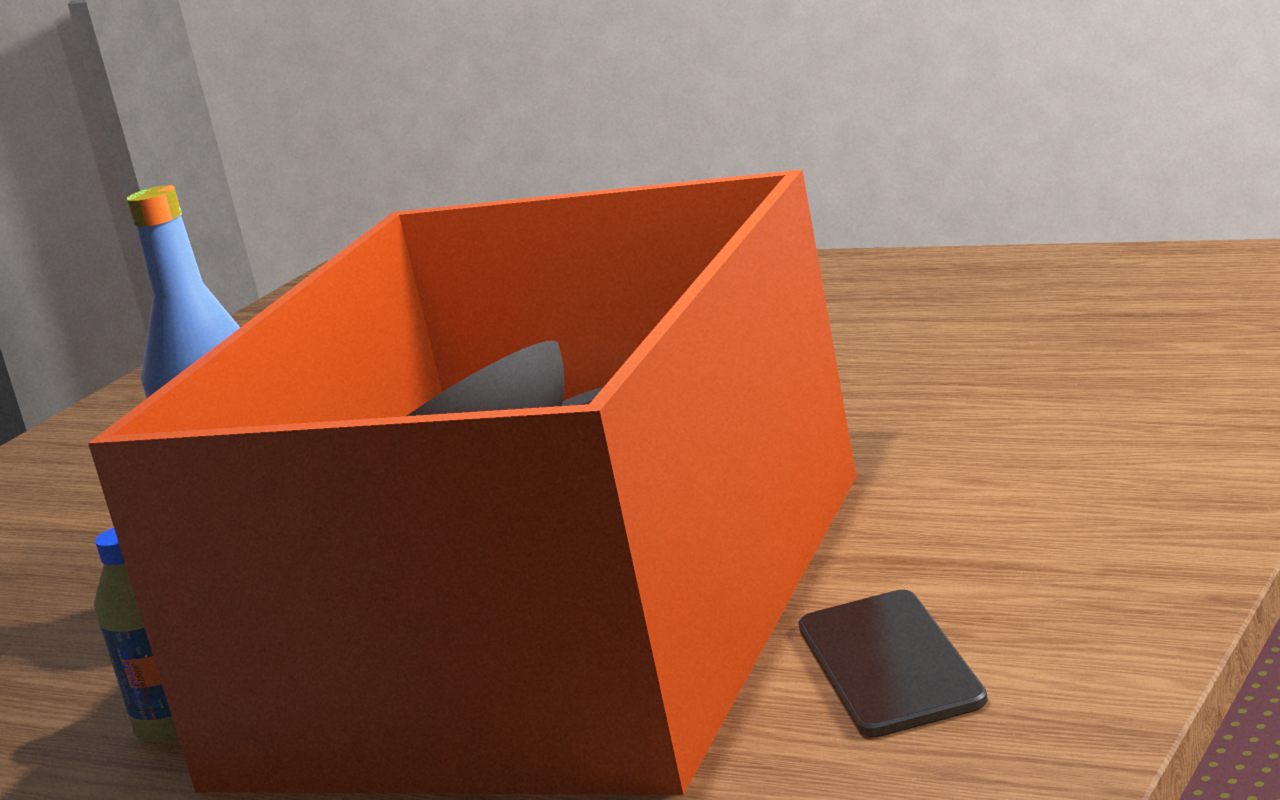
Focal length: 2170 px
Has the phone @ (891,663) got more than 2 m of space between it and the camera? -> No.
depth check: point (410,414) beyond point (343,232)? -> No.
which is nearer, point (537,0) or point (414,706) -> Point (414,706).
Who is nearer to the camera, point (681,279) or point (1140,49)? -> Point (681,279).
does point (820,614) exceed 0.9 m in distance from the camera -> Yes.
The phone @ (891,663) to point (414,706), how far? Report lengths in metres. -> 0.27 m.
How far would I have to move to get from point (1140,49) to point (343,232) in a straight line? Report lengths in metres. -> 1.44 m.
